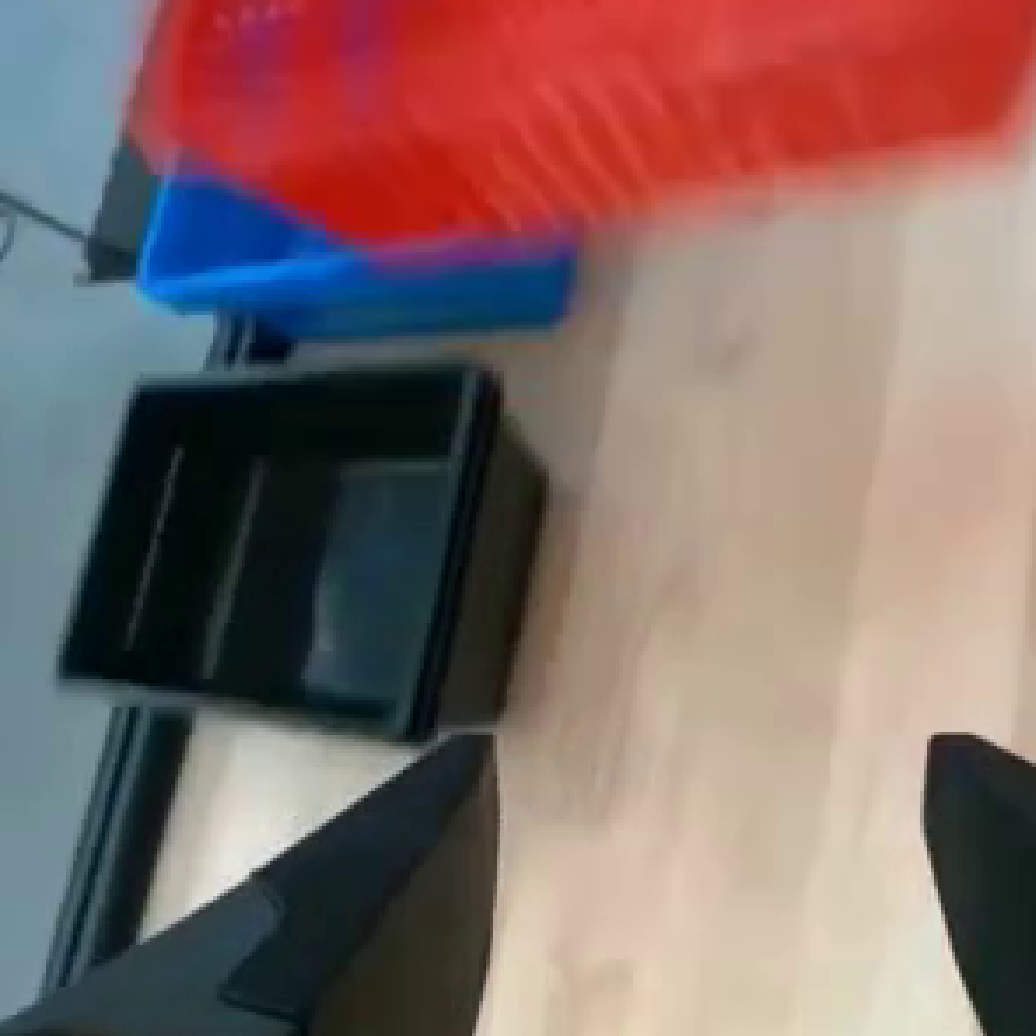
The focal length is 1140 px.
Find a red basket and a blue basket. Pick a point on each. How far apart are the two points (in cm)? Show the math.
Red basket: at (439, 92), depth ~ 17.2 cm
Blue basket: at (320, 306), depth ~ 38.7 cm
Gap in the image plane ~ 7.7 cm
Depth gap = 38.7 - 17.2 = 21.5 cm
Distance = sqrt(gap in the image plane**2 + depth gap**2) = sqrt(7.7**2 + 21.5**2) = 22.8 cm
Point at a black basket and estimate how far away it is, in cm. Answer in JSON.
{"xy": [320, 512], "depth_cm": 42.0}
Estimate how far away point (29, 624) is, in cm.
198.0
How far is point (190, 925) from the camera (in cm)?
6.8
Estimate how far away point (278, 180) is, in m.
0.188
